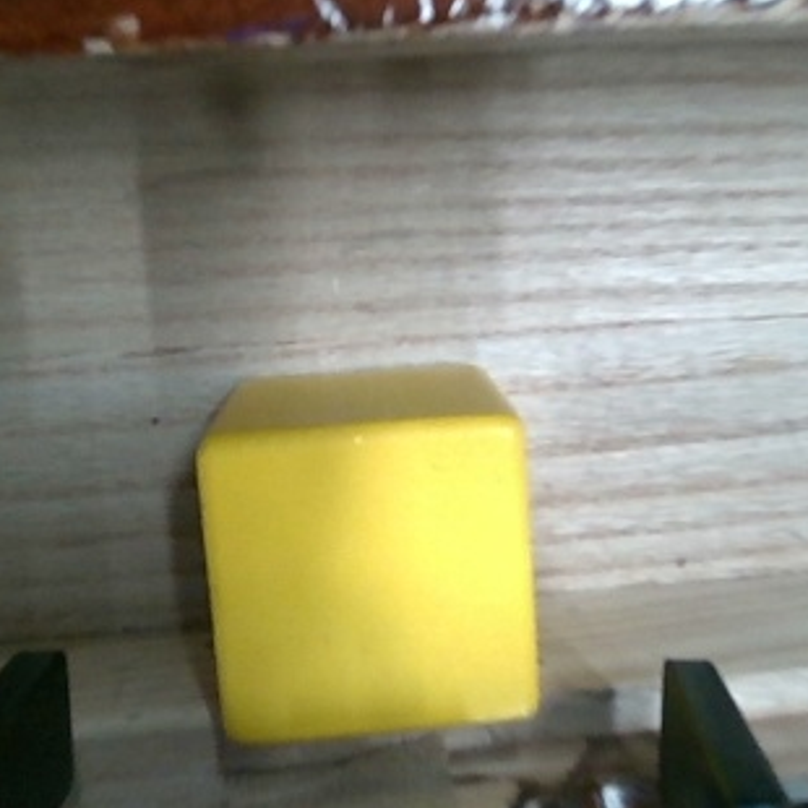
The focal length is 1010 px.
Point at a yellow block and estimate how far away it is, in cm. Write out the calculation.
Pixel: (368, 546)
Endpoints: (208, 565), (530, 540)
Size in the image = √((530 - 208)² + (565 - 540)²) = 323 px
Real size ≈ 4.9 cm
Distance = focal length · real size / size in the image = 1010 · 4.9 / 323 = 15.3 cm
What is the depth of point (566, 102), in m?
0.195
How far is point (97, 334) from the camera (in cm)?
19.2
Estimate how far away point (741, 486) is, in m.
0.207
